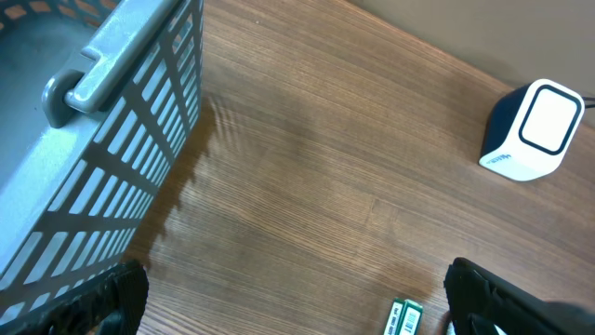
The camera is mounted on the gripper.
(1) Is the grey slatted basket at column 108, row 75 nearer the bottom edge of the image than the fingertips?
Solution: no
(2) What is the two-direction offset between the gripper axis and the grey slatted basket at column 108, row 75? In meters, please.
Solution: left 0.067 m; up 0.055 m
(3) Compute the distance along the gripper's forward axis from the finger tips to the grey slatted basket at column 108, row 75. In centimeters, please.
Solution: roughly 4.0 cm
